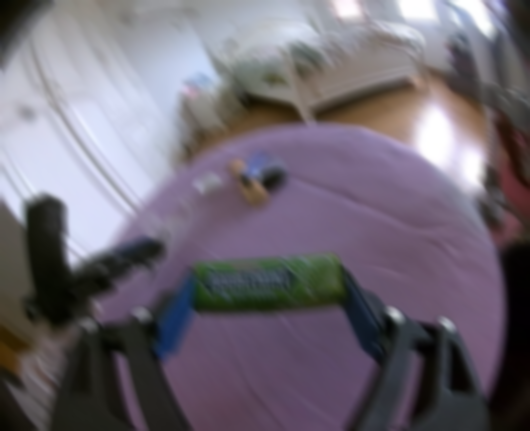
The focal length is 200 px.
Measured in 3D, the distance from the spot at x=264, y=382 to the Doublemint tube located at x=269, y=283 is 8.4 cm.
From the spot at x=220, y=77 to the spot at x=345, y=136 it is 333.6 cm.
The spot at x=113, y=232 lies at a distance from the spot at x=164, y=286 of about 55.4 cm.
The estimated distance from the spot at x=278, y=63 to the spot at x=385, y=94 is 117.2 cm.
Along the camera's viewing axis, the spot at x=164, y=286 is 21.3 cm out.
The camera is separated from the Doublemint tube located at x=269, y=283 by 10.2 cm.
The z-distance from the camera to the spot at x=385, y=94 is 157.8 cm.
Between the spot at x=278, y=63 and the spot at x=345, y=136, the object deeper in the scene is the spot at x=278, y=63.
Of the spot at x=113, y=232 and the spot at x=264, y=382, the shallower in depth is the spot at x=264, y=382.
